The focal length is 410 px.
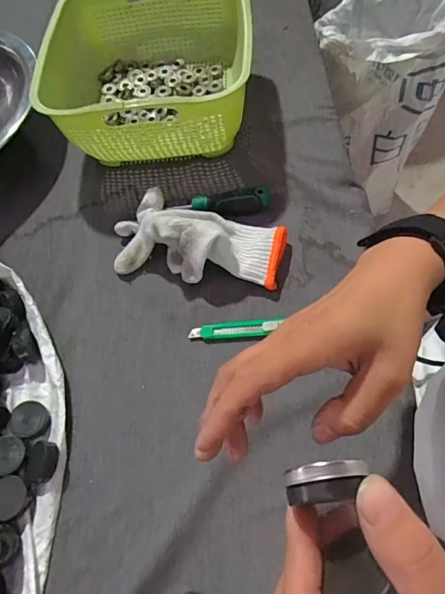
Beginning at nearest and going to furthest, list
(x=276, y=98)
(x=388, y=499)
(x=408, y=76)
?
(x=388, y=499)
(x=276, y=98)
(x=408, y=76)

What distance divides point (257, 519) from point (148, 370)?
0.540 ft

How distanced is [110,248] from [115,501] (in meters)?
0.26

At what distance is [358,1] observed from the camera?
706 mm

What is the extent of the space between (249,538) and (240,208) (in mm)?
323

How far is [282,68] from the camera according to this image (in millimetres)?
562

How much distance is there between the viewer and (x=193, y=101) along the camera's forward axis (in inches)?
15.93

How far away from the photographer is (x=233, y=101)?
0.42 m

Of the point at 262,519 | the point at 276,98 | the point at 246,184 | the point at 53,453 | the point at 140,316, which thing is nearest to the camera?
the point at 262,519

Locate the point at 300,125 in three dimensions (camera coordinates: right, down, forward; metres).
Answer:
(0.098, -0.218, 0.513)

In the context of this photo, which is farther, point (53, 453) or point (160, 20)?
point (160, 20)

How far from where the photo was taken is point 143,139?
1.500 feet

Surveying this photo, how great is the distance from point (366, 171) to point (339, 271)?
57.5 cm

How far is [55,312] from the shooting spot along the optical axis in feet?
1.46

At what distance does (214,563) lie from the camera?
33.1cm

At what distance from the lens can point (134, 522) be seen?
352 millimetres

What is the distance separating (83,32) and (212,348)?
0.46 metres

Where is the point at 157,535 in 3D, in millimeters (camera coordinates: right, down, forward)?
(-52, 192, 344)

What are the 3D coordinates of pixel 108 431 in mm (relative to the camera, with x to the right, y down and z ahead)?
(-104, 123, 388)

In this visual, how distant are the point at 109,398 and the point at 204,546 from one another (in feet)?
0.50

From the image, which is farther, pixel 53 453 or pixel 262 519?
pixel 53 453

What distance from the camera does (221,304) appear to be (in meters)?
0.43

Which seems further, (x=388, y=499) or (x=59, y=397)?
(x=59, y=397)
